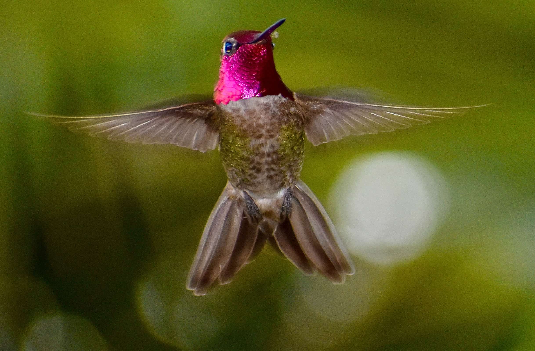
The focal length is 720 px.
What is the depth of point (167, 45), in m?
0.239
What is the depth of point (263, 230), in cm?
19.7
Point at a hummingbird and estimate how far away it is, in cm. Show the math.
Location: (260, 156)
Opposite edges: (36, 115), (353, 265)
Size in pixels = sqrt((353 - 36)**2 + (265 - 115)**2) = 351 px
Physical size ~ 9.1 cm
Distance = focal length * physical size / size in pixels = 720 * 9.1 / 351 = 18.7 cm
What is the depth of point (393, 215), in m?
0.256
